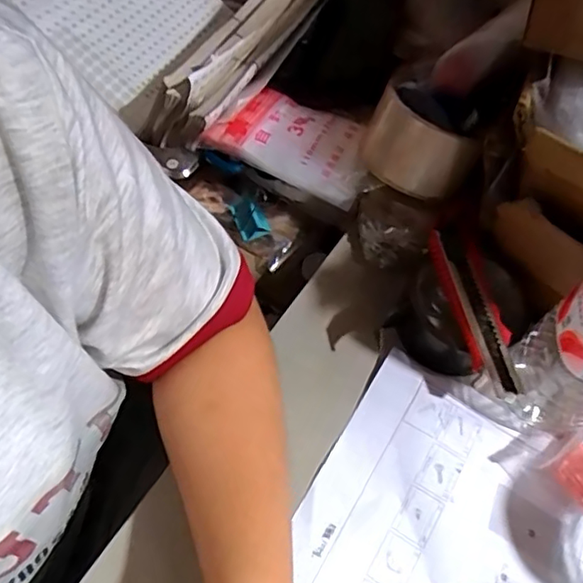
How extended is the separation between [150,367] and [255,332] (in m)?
0.069

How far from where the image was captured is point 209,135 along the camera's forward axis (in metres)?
0.502

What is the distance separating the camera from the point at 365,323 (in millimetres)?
444

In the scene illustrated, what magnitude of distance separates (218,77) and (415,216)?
21.8cm

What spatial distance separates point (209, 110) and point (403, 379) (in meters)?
0.279

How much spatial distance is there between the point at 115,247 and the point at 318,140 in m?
0.265

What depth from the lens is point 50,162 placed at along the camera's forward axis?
0.708 ft

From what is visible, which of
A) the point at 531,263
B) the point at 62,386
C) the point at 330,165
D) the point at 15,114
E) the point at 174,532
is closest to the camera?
the point at 15,114

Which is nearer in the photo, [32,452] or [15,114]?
[15,114]

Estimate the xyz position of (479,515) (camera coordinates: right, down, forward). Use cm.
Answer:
(12.7, 15.2, 38.2)

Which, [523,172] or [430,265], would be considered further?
[430,265]

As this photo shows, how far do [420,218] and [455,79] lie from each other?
0.110 m

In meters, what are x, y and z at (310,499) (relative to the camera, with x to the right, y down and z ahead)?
(0.013, 0.141, 0.382)

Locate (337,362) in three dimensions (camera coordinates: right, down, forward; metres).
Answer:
(0.036, 0.054, 0.433)

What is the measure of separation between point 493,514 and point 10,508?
0.299m

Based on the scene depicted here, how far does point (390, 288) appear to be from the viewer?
45.8cm

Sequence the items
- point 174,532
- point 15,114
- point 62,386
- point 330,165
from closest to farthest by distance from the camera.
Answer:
point 15,114, point 62,386, point 174,532, point 330,165

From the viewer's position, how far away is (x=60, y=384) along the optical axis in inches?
10.69

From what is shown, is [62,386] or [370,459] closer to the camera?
[62,386]

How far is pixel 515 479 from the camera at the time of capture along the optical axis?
0.389m

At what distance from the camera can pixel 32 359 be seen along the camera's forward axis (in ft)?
0.821

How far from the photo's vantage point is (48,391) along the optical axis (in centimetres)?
26.6

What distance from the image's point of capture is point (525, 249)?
39.4 centimetres
